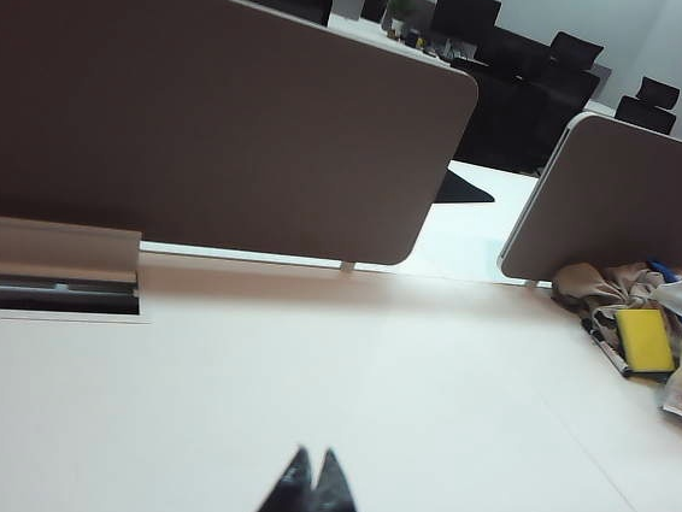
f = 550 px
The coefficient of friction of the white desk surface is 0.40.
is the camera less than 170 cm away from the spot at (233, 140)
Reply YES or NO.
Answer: YES.
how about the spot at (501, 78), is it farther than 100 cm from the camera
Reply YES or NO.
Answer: YES.
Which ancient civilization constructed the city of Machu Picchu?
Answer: The Inca civilization
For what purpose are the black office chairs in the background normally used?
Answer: They are normally used for sitting at a desk while working.
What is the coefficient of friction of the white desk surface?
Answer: 0.40
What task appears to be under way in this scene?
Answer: A gripper appears to be positioned over a desk, although no specific manipulation is evident yet.
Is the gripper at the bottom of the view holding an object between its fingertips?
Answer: No, it is not.
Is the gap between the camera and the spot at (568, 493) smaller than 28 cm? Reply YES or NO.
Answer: NO.
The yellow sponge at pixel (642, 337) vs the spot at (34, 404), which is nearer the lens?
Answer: The spot at (34, 404).
